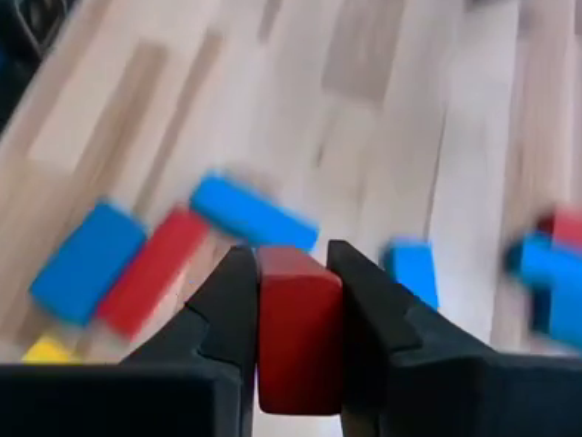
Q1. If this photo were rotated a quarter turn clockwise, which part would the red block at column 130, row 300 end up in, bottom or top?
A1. top

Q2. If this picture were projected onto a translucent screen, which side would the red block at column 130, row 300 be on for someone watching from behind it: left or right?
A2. right

